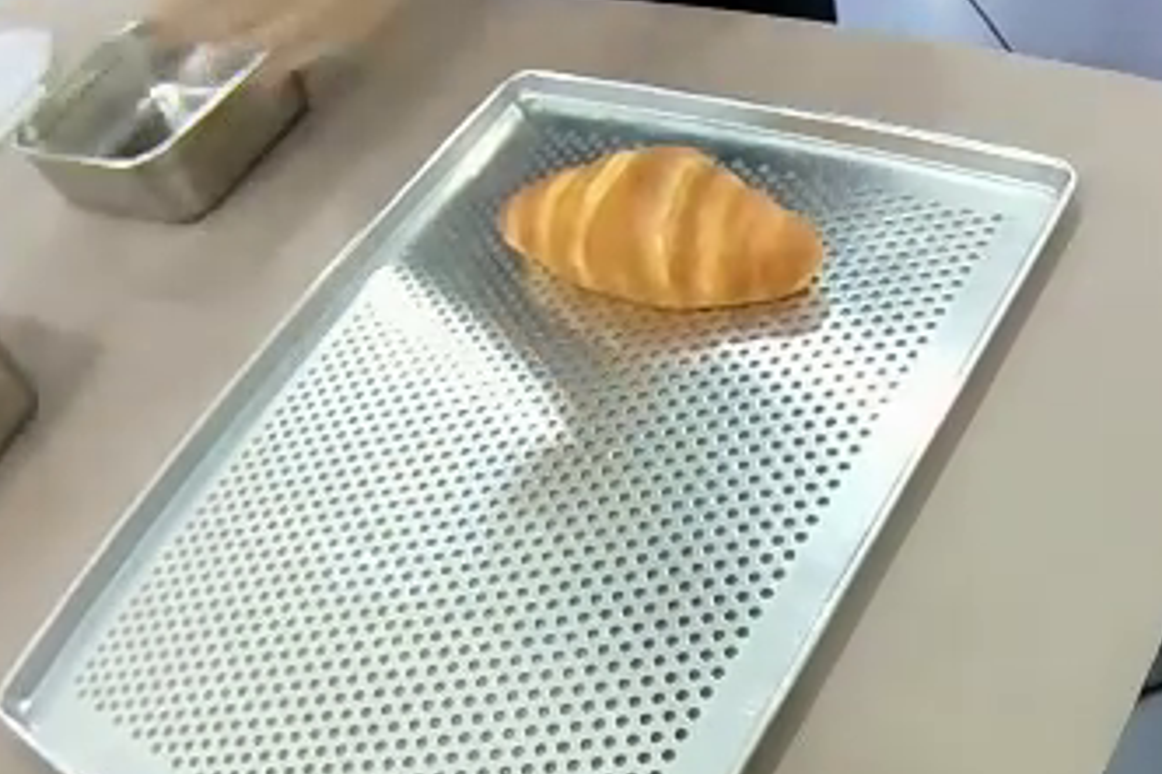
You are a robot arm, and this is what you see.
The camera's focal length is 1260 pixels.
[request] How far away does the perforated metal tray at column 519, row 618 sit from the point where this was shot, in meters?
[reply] Looks like 0.441 m.
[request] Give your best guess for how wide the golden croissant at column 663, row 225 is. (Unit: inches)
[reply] 2.7 in or so.
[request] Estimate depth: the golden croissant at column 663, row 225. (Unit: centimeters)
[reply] The depth is 47.7 cm.
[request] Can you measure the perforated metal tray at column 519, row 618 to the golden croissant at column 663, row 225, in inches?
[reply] Just about 6.4 in.
